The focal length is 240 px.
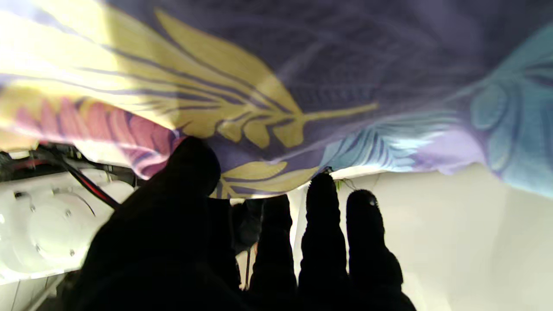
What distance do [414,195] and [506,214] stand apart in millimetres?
163

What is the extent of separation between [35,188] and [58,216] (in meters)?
0.042

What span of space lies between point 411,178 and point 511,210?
190mm

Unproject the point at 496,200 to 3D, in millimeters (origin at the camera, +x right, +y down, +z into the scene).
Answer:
(404, 62, 418)

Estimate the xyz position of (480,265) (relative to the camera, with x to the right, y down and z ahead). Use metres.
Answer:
(0.367, 0.176, 0.409)

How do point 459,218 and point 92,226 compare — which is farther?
point 459,218

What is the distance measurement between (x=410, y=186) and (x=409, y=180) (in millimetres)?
15

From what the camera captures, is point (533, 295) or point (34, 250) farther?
point (533, 295)

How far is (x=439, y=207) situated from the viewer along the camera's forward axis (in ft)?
1.609

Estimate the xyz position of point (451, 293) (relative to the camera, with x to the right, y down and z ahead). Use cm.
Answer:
(32.7, 23.4, 42.4)

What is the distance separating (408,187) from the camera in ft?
1.855

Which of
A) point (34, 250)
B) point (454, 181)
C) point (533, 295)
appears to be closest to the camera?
point (34, 250)

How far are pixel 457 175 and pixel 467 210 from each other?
0.073 meters

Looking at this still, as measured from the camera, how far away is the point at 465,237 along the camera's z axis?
440mm

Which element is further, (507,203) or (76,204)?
(507,203)

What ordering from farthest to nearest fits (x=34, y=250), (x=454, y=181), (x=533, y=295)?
1. (x=454, y=181)
2. (x=533, y=295)
3. (x=34, y=250)

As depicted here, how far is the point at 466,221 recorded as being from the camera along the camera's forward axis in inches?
17.53

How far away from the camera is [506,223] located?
39.9 centimetres

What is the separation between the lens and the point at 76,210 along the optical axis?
0.835 feet

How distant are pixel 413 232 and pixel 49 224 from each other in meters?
0.619

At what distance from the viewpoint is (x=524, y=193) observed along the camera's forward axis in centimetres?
39.0

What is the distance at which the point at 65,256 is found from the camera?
252 millimetres

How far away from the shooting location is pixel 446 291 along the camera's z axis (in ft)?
1.417
